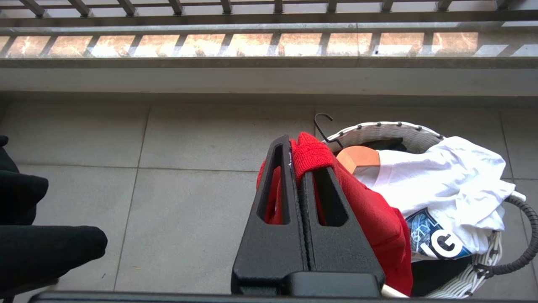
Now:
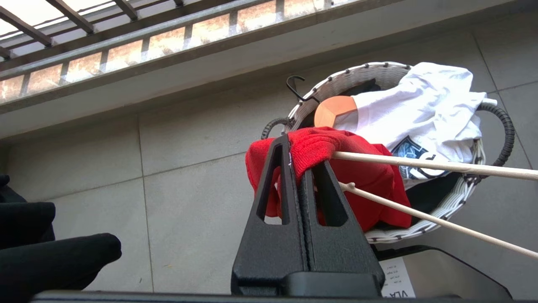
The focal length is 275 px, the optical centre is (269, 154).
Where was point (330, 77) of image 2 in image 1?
[360, 125]
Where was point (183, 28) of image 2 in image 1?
[223, 35]
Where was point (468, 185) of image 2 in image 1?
[478, 276]
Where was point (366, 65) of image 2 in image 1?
[399, 124]
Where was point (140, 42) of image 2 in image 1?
[176, 36]
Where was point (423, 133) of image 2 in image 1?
[442, 209]
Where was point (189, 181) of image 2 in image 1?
[184, 186]
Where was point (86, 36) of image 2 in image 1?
[125, 16]
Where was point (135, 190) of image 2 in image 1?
[126, 180]
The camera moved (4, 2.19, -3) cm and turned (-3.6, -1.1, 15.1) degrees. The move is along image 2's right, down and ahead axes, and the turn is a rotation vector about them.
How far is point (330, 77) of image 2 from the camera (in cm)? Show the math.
Match in image 1: (360, 125)
Lens distortion: small
With the camera's turn undone = (360, 125) rotated by (3.6, 1.1, -15.1) degrees = (354, 83)
Shift in x = 354 - 330 = 24 px
Pixels from centre = 354 - 269 = 85 px
Depth = (focal length * move right - pixels from centre * move ahead) / shift = (275 * 4 - 85 * (-3)) / 24 = (1100 - (-255)) / 24 = 1355 / 24 = 56.5 cm
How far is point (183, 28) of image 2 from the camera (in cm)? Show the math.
Match in image 1: (223, 35)
Lens distortion: small
With the camera's turn undone = (223, 35) rotated by (3.6, 1.1, -15.1) degrees = (195, 31)
Shift in x = 195 - 183 = 12 px
Pixels from centre = 195 - 269 = -74 px
Depth = (focal length * move right - pixels from centre * move ahead) / shift = (275 * 4 - (-74) * (-3)) / 12 = (1100 - 222) / 12 = 878 / 12 = 73.2 cm
